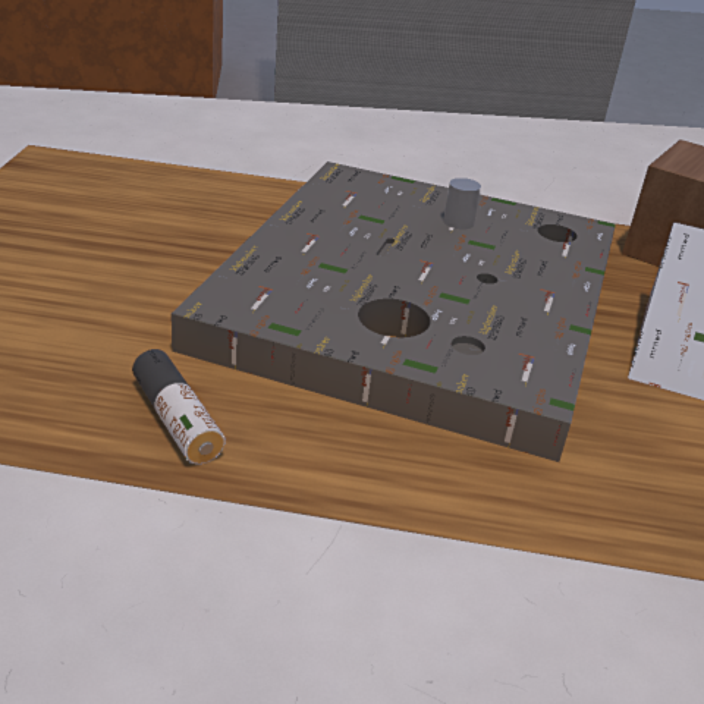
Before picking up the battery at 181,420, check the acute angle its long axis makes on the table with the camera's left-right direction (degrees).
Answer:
59
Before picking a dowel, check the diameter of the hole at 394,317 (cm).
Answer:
3.7
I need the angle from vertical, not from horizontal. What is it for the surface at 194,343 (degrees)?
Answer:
0
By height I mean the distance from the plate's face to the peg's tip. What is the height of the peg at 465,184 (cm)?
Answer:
2.5
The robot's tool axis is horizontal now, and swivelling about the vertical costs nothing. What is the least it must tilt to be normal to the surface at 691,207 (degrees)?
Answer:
0
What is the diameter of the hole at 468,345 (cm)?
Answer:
1.6
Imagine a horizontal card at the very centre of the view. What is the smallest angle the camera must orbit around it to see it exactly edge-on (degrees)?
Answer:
34
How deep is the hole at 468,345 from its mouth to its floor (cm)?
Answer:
0.4
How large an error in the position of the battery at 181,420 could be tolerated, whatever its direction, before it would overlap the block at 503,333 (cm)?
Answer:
1.9
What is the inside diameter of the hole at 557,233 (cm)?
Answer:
2.4
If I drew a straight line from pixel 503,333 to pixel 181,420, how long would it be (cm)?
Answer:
16.7
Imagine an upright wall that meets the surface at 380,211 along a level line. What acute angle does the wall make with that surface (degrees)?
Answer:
90
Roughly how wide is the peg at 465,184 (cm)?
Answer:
1.9
